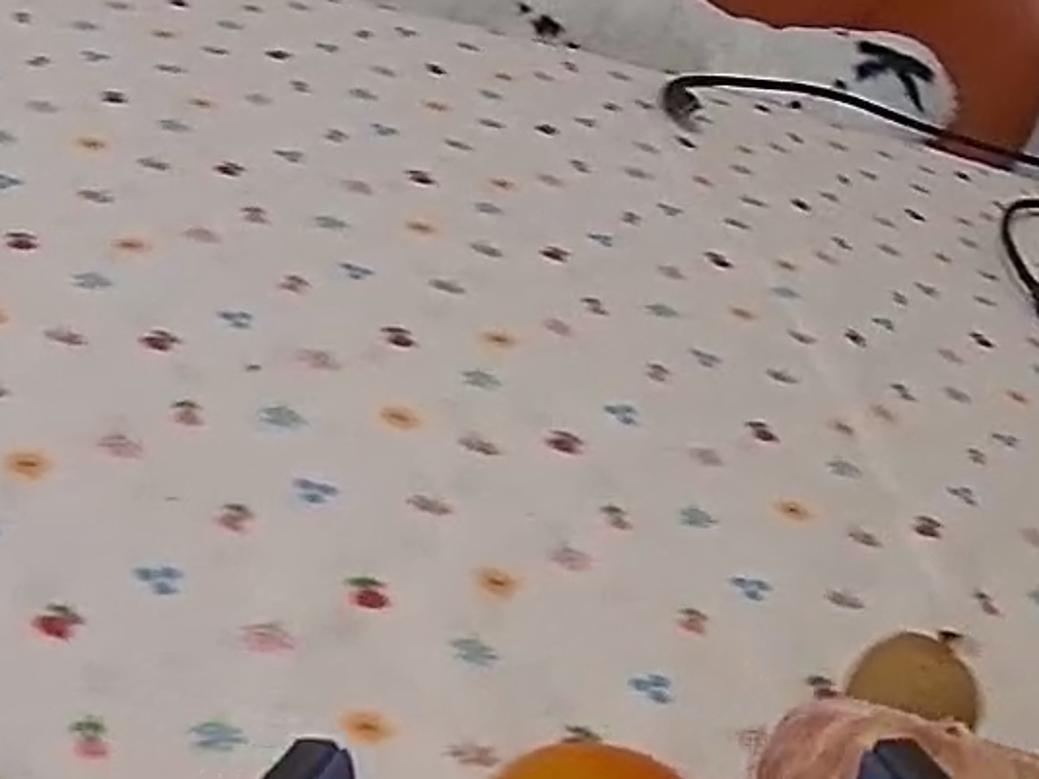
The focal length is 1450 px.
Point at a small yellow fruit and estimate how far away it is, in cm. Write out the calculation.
Location: (913, 669)
Edge pixels: (858, 658), (977, 689)
Size in pixels = √((977 - 858)² + (689 - 658)²) = 123 px
Physical size ≈ 2.2 cm
Depth = focal length × physical size / size in pixels = 1450 × 2.2 / 123 = 25.9 cm
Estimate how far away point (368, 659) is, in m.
0.237
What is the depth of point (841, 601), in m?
0.296
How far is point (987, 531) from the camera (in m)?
0.339
